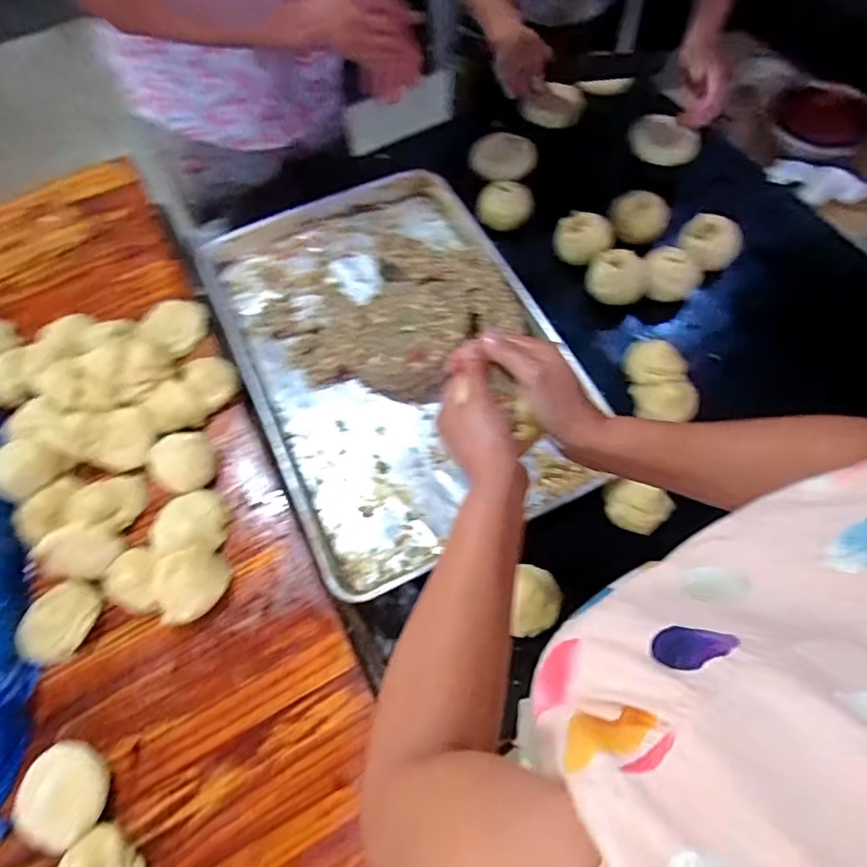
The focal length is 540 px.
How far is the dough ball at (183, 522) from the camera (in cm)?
64.2
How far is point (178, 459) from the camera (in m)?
0.65
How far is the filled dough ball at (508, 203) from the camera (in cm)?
86.8
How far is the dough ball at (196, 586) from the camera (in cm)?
61.4
